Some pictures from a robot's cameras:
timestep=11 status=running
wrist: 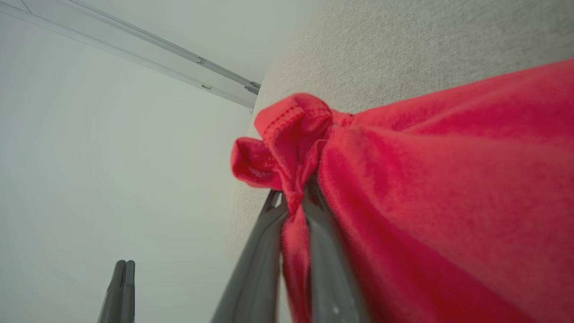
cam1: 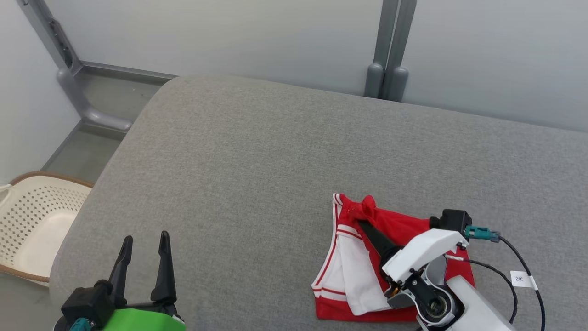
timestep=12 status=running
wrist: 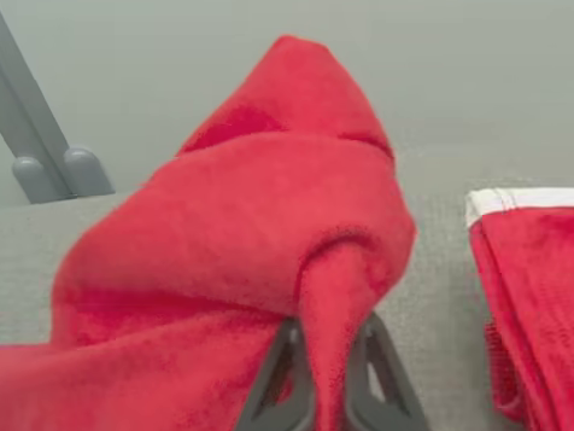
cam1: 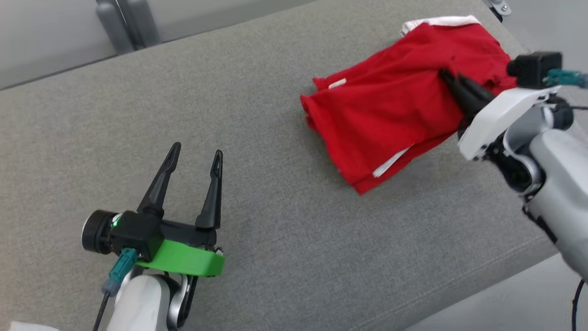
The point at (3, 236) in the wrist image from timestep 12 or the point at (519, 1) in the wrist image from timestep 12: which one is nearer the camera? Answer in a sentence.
Of the point at (3, 236) in the wrist image from timestep 12 and the point at (519, 1) in the wrist image from timestep 12, the lower depth value goes to the point at (3, 236) in the wrist image from timestep 12.
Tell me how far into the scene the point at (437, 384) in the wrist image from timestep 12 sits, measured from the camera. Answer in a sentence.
Judging by eye, the point at (437, 384) in the wrist image from timestep 12 is 10.0 inches from the camera.
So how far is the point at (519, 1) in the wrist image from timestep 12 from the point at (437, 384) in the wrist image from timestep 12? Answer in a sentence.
The vector from the point at (519, 1) in the wrist image from timestep 12 to the point at (437, 384) in the wrist image from timestep 12 has a length of 19.5 inches.
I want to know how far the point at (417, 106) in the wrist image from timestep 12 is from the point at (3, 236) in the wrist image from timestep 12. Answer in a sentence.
A string stretched from the point at (417, 106) in the wrist image from timestep 12 to the point at (3, 236) in the wrist image from timestep 12 would measure 18.7 inches.
